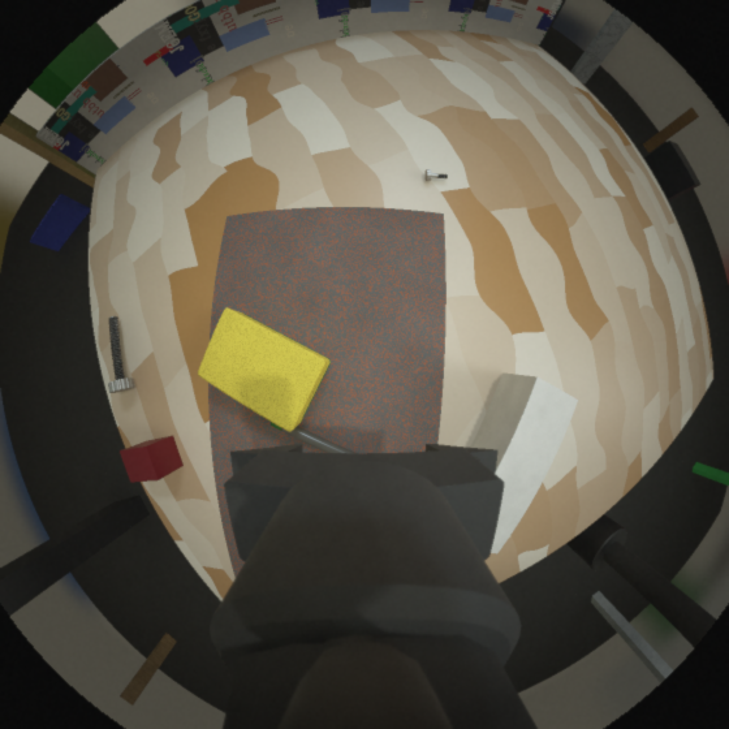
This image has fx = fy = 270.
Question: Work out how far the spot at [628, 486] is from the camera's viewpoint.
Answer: 0.260 meters from the camera.

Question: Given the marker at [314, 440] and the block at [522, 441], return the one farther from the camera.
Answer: The more distant is the marker.

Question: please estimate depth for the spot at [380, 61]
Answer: About 0.249 meters.

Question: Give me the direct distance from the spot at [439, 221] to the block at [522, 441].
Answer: 0.233 meters

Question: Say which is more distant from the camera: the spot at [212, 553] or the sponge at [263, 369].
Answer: It's the spot at [212, 553].

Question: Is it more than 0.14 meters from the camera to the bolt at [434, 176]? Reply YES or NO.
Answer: YES.

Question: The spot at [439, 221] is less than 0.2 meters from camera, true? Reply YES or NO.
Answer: NO.

